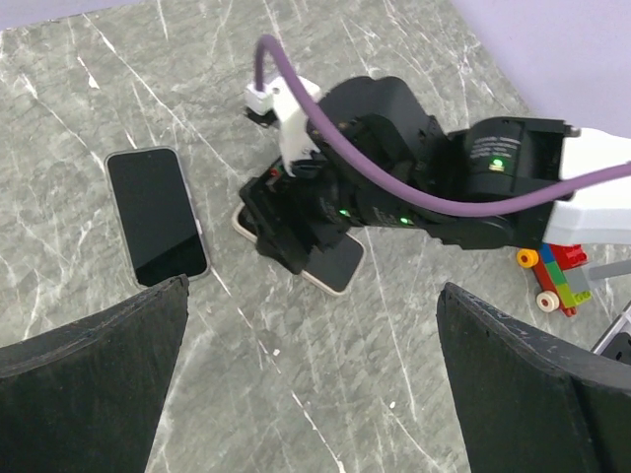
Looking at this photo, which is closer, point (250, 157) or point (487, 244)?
point (487, 244)

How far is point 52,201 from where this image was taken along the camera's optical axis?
423 mm

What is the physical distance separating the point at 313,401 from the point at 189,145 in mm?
313

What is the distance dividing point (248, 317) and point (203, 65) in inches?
12.44

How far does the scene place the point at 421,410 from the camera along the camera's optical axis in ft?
1.551

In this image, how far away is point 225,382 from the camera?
0.418 m

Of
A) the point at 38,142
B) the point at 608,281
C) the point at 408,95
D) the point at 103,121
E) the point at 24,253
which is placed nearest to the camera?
the point at 408,95

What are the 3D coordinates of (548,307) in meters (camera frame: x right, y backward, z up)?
(0.315, -0.560, -0.096)

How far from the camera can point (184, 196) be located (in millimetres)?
458

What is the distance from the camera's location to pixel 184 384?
0.406 m

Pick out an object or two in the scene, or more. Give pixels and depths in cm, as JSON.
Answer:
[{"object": "small brick-built car", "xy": [558, 276], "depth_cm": 55.3}]

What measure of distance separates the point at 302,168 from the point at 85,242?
9.19 inches

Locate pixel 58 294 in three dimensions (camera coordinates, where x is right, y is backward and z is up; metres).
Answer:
(-0.237, -0.398, -0.053)

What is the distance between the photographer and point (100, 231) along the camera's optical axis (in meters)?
0.428

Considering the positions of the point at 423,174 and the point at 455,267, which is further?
the point at 455,267

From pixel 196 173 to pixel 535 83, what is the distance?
60.6cm

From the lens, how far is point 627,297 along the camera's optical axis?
64.2cm

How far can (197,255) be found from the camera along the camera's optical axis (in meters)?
0.443
